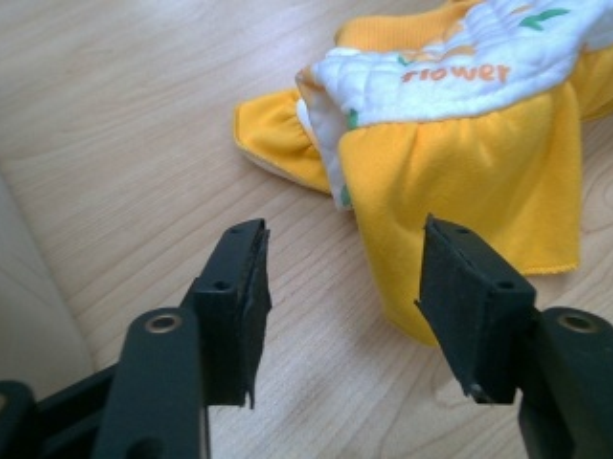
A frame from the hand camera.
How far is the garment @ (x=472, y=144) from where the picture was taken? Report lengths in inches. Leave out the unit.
5.0
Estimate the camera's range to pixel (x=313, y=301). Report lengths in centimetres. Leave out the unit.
17.1
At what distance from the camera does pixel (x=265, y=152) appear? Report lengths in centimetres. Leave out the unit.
19.5
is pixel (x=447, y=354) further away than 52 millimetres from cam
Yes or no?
yes
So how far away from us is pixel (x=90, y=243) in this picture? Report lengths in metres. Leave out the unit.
0.195
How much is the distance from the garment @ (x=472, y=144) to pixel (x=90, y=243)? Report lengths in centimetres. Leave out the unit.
17.0
